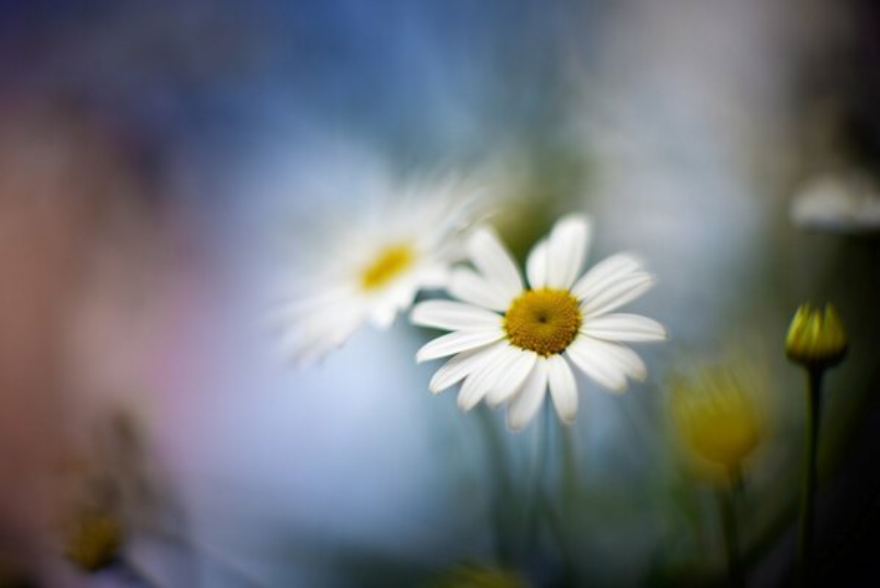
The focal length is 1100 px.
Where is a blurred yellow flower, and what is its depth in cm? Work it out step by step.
Location: (717, 416)
Opposite edges: (694, 377), (742, 460)
Apparent span = √((742 − 694)² + (460 − 377)²) = 96 px
Real span ≈ 1.5 cm
Depth = focal length × real span / apparent span = 1100 × 1.5 / 96 = 17.2 cm
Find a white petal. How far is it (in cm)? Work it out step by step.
Location: (457, 343)
Opposite edges: (416, 355), (503, 332)
Apparent span = √((503 − 416)² + (355 − 332)²) = 90 px
Real span ≈ 1.4 cm
Depth = focal length × real span / apparent span = 1100 × 1.4 / 90 = 17.1 cm
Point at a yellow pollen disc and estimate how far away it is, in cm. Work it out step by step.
Location: (542, 321)
Opposite edges: (504, 328), (579, 313)
Apparent span = √((579 − 504)² + (328 − 313)²) = 76 px
Real span ≈ 1.2 cm
Depth = focal length × real span / apparent span = 1100 × 1.2 / 76 = 17.4 cm
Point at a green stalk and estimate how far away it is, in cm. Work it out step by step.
Location: (810, 475)
Opposite edges: (804, 584), (816, 368)
Apparent span = √((816 − 804)² + (584 − 368)²) = 216 px
Real span ≈ 3.1 cm
Depth = focal length × real span / apparent span = 1100 × 3.1 / 216 = 15.8 cm
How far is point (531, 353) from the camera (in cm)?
17.1
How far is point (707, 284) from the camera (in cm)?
24.3
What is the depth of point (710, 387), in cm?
17.9
